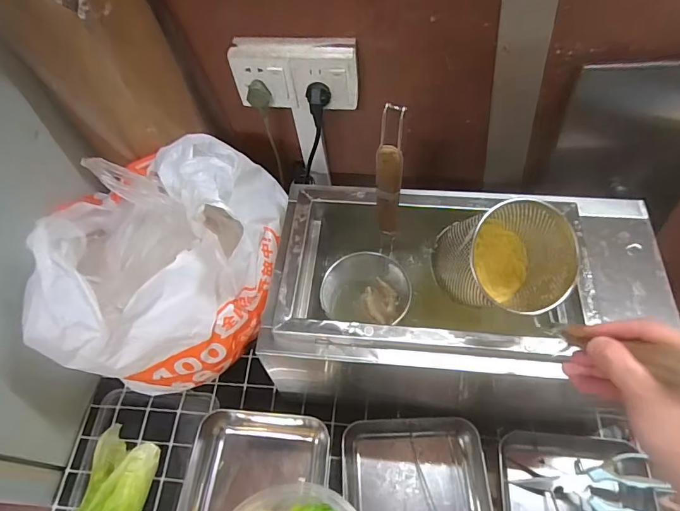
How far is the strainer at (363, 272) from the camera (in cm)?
53.4
